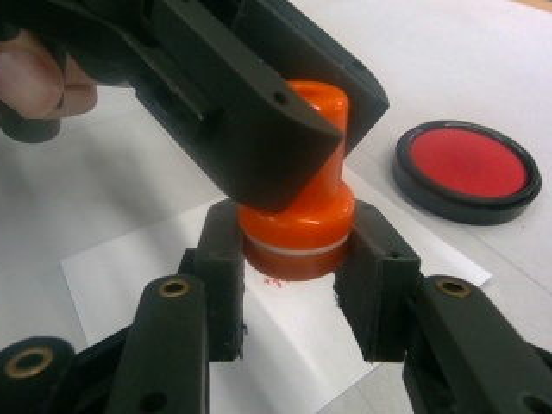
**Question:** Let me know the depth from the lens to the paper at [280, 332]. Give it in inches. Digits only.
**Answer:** 5.6

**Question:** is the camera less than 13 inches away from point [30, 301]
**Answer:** Yes

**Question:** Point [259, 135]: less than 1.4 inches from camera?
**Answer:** No

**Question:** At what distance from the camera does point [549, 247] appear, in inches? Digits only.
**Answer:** 6.8

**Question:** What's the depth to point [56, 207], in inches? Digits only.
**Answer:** 7.1

